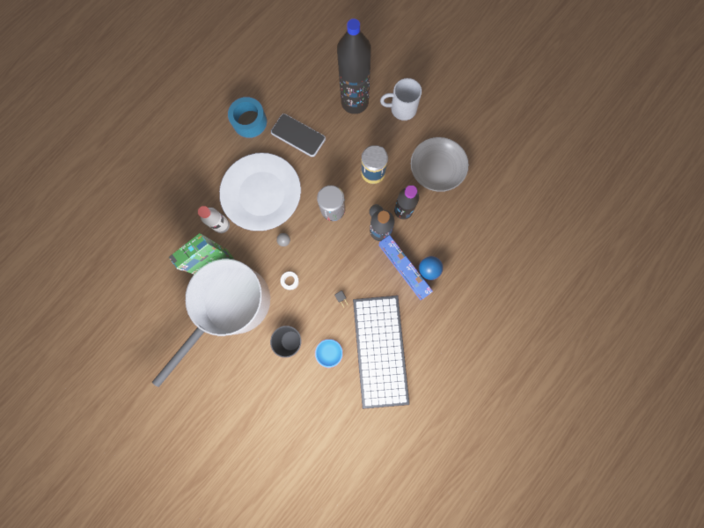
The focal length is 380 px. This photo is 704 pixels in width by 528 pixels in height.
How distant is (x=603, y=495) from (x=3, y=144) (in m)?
2.033

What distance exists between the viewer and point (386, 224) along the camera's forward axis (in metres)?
1.014

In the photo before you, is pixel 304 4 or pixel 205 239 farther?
pixel 304 4

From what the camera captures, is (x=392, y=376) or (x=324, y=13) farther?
(x=324, y=13)

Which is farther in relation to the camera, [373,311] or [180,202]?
[180,202]

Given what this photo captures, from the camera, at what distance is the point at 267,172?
1171 mm

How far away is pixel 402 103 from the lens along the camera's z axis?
1.112 m

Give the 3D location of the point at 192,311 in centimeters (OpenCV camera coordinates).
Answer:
(-42.4, 12.7, 101.4)

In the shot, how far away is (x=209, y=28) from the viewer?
1262 mm

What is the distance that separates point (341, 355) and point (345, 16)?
108.8 centimetres

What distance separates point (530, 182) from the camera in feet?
3.789

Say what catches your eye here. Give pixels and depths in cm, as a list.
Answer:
- plate (260, 192): 116.1 cm
- bottle (381, 224): 101.2 cm
- ball (430, 267): 105.1 cm
- phone (297, 135): 118.5 cm

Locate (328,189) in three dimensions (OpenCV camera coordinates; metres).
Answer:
(-0.064, -0.204, 1.047)

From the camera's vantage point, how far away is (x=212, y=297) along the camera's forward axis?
1111mm

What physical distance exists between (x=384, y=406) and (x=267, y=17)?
1279mm

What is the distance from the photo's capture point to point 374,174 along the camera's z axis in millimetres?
1090

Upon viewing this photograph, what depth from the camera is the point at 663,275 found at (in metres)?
1.102

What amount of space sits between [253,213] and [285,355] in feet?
1.430
